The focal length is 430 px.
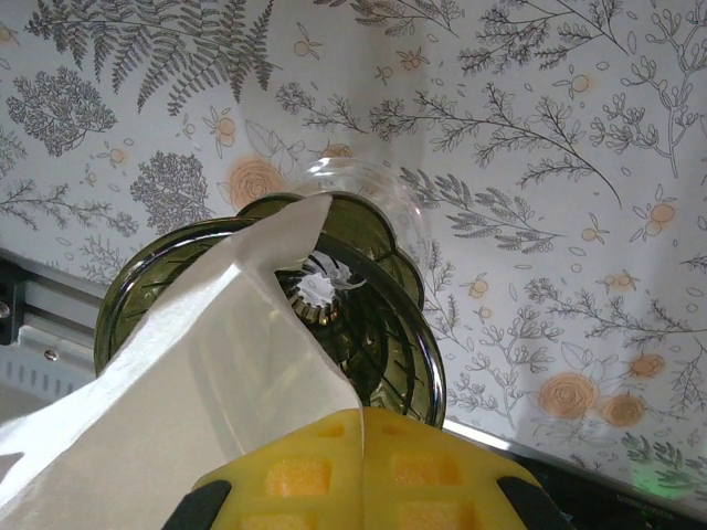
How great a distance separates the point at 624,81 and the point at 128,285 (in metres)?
0.265

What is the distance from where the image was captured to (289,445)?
74 millimetres

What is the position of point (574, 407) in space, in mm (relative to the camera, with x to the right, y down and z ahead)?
(159, 104, 311)

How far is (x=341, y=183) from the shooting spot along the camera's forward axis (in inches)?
10.86

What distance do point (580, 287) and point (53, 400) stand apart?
0.434 metres

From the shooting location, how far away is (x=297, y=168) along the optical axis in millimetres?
276

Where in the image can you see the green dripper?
(381, 331)

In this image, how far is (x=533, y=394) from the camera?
1.021ft

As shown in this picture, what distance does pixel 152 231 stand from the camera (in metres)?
0.303

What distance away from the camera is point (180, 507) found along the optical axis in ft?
0.187

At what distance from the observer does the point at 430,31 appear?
9.46 inches

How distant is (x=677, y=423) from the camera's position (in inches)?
12.00

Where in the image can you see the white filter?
[188,387]

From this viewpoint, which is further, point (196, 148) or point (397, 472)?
point (196, 148)

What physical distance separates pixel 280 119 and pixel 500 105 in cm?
13.2

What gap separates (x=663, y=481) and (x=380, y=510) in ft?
1.234

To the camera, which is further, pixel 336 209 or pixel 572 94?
pixel 572 94

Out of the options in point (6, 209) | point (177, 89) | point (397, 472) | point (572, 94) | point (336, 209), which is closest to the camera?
point (397, 472)

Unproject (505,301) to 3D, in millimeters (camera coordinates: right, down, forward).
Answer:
(100, 25, 289)
